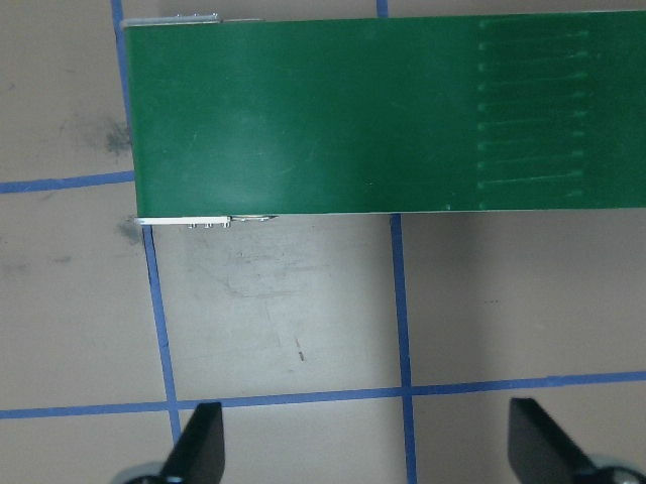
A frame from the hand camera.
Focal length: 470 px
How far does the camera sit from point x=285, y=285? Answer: About 0.458 m
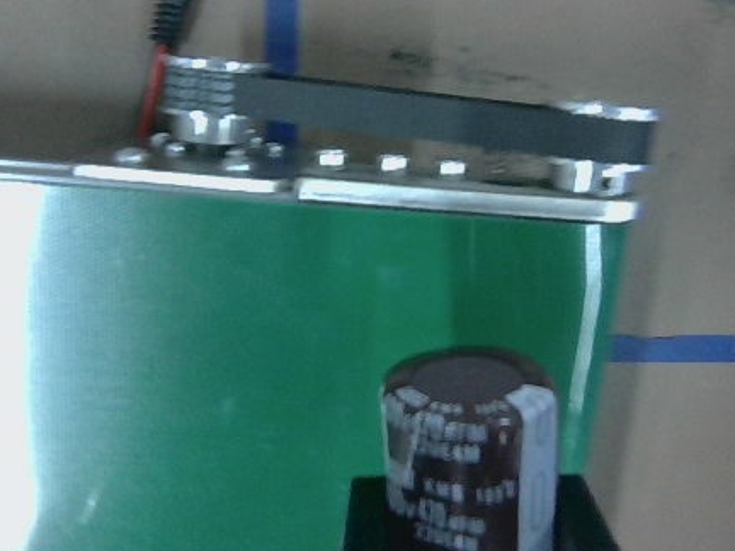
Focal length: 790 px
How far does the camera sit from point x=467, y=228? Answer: About 0.182 m
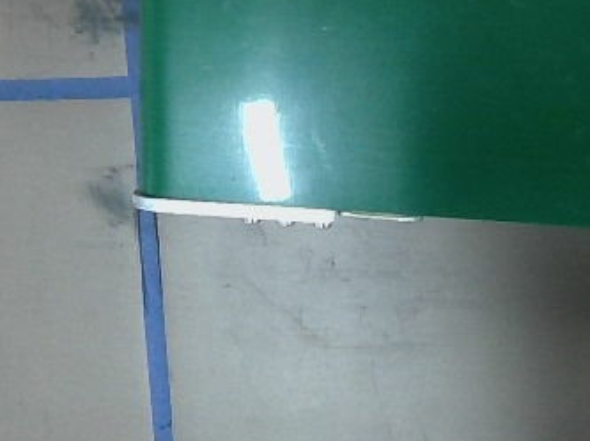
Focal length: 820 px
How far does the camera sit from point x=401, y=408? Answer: About 0.408 m
